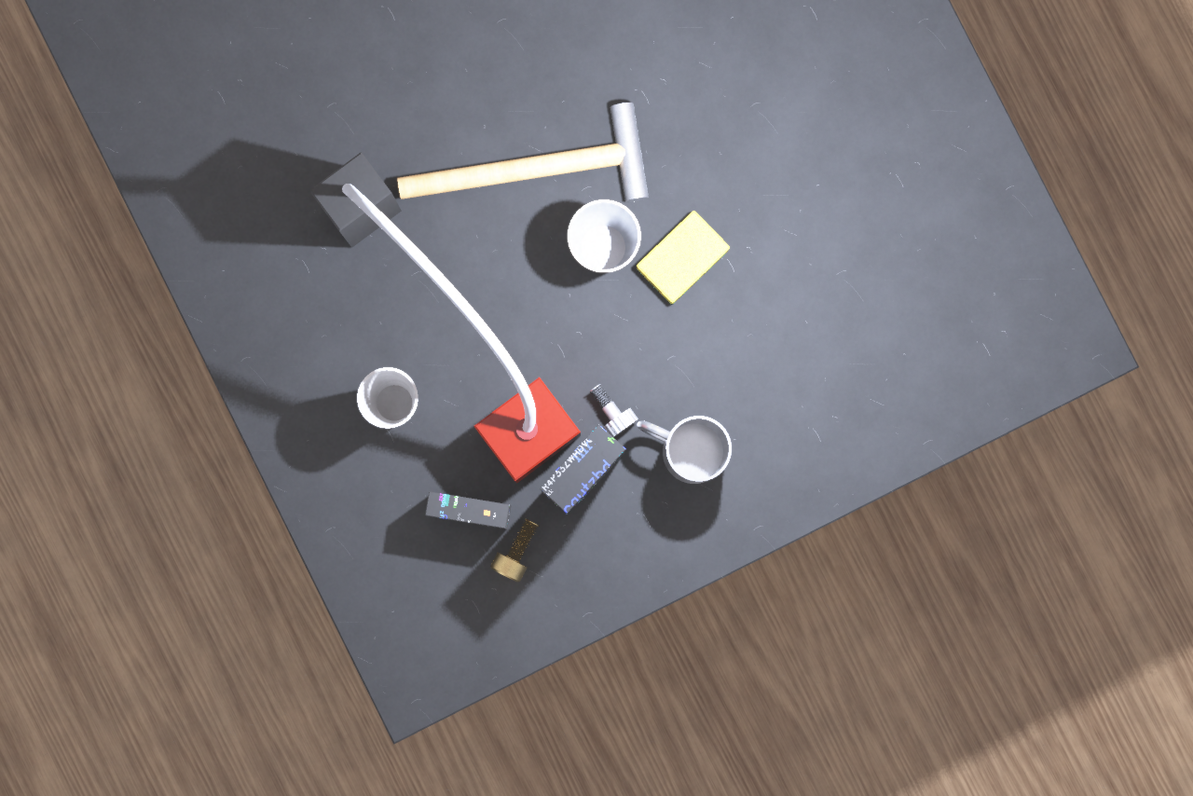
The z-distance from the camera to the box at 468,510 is 2.75 m.
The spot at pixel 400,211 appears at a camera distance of 2.84 m.
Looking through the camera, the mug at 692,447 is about 2.83 m away.
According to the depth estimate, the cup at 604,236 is 2.84 m from the camera.
